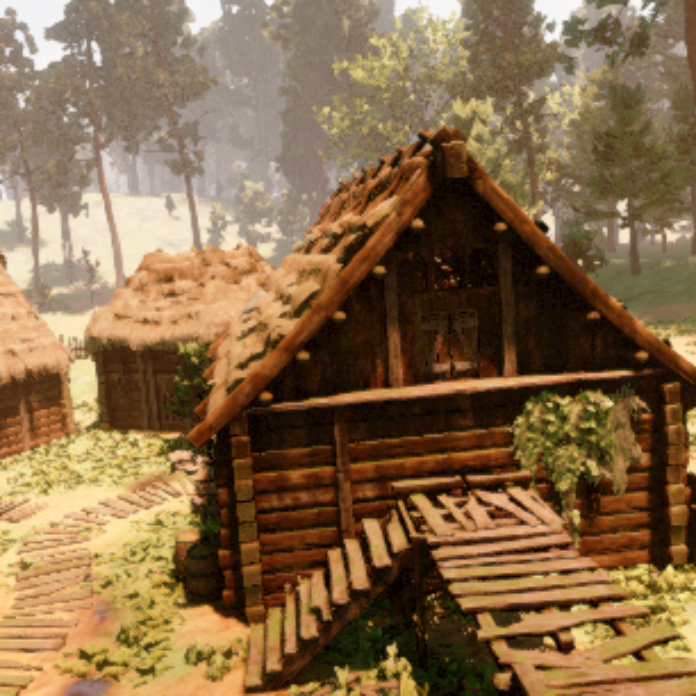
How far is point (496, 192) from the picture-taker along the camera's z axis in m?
12.2

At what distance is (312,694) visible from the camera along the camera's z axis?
389 inches

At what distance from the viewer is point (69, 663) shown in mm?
11439

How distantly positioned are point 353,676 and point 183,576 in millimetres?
4674

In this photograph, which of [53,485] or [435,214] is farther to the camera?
[53,485]

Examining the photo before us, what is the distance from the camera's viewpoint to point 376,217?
1235 cm

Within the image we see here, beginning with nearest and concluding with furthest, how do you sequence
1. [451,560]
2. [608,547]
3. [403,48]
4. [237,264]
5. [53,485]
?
[451,560], [608,547], [53,485], [237,264], [403,48]

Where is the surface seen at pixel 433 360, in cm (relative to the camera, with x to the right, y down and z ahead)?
(149, 21, 1308)

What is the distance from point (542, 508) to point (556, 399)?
2597mm

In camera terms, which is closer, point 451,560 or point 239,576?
point 451,560

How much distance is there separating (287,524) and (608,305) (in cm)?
672

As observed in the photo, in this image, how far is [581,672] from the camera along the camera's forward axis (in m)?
7.03

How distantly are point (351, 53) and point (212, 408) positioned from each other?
73.1 m

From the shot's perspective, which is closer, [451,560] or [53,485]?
[451,560]

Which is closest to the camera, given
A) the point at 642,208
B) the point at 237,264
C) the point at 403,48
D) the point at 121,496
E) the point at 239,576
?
the point at 239,576

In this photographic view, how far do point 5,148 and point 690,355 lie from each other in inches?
2603

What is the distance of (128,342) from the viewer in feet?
84.1

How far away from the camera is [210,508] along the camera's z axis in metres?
17.6

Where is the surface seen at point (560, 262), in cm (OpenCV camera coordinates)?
(358, -147, 1257)

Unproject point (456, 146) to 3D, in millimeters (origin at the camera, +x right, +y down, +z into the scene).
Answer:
(1701, -3240, 11707)

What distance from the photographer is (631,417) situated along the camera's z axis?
43.9 feet

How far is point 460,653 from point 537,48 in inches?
1903

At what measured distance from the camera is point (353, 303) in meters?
12.7
